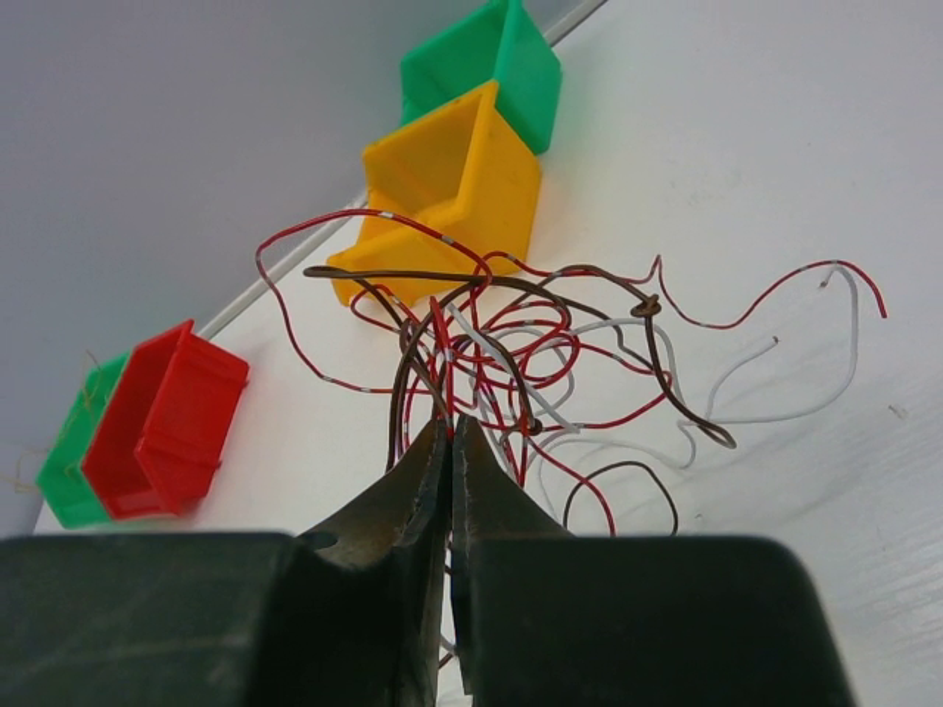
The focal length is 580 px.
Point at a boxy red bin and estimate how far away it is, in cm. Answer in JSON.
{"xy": [152, 457], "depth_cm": 49.5}
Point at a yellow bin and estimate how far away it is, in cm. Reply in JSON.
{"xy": [436, 173], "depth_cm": 48.7}
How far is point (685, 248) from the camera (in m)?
0.339
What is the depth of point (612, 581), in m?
0.032
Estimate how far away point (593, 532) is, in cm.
29.0
